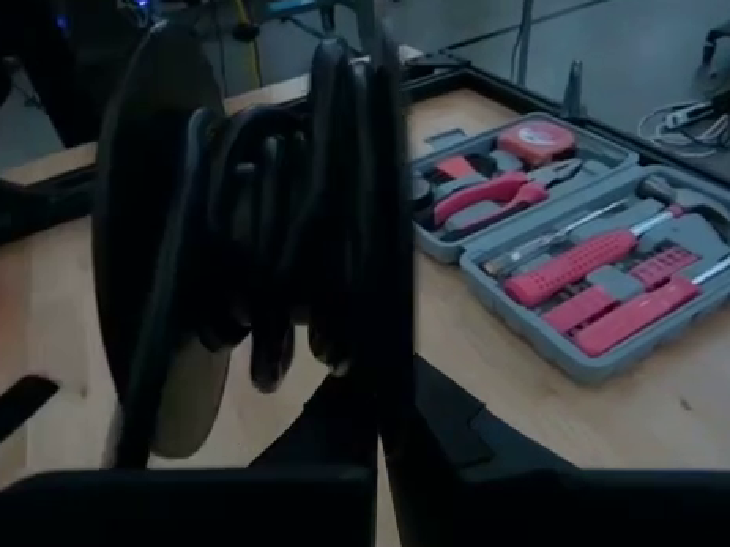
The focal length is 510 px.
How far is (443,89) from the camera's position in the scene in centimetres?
63.2

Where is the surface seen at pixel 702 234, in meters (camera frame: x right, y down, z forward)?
(0.233, -0.027, 0.368)

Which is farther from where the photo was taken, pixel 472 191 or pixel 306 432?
pixel 472 191

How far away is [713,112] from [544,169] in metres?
2.134

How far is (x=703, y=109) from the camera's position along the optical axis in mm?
2117

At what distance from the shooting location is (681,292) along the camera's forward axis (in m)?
0.325

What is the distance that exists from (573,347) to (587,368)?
14 mm

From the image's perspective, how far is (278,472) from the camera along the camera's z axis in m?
0.035

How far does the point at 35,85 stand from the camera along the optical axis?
0.787m

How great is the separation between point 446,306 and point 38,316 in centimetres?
32.7

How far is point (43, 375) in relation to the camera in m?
0.351

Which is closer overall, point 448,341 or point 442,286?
point 448,341

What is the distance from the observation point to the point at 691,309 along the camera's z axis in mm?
314

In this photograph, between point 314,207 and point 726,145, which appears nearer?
point 314,207

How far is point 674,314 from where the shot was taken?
0.311 m

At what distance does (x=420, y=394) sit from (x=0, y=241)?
55.0cm

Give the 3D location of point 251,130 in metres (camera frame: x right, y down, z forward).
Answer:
(-0.020, -0.025, 0.089)

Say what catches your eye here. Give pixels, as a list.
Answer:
- cord (279, 226)
